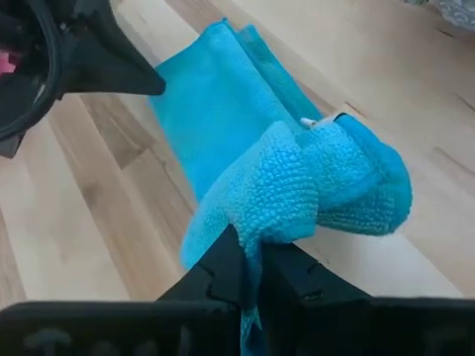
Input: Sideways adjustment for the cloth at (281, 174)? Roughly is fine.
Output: right: 1 cm
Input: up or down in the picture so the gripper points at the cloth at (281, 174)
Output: up
